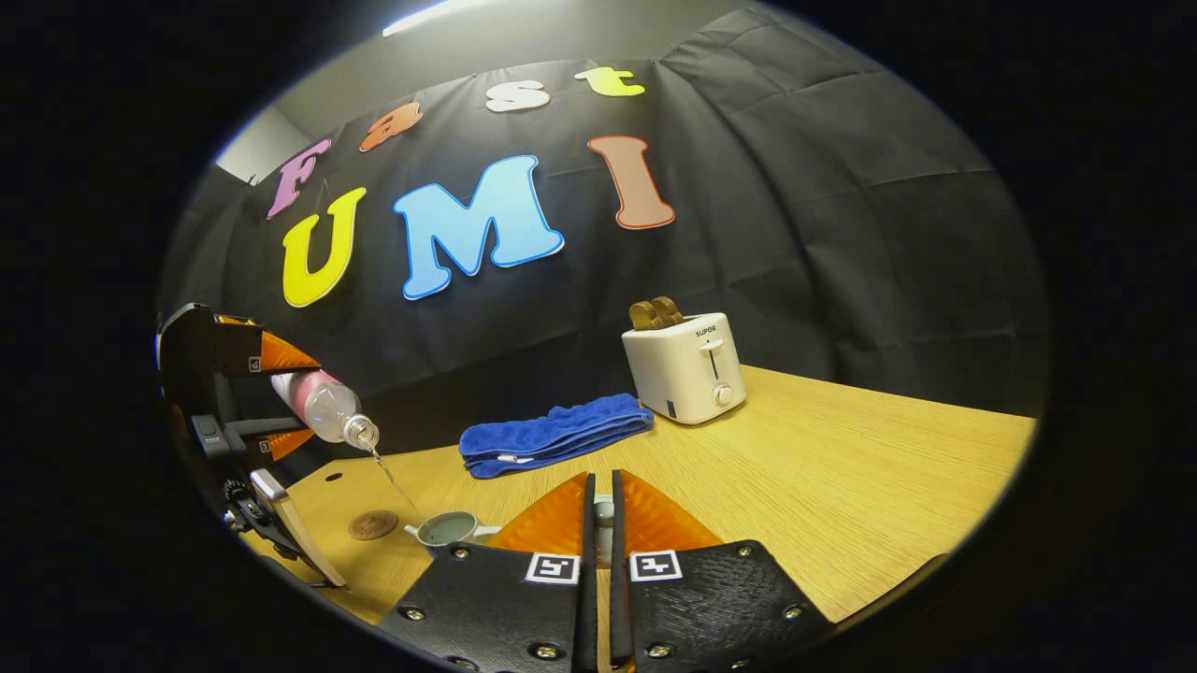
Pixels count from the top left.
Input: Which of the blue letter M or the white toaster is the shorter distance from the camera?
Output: the white toaster
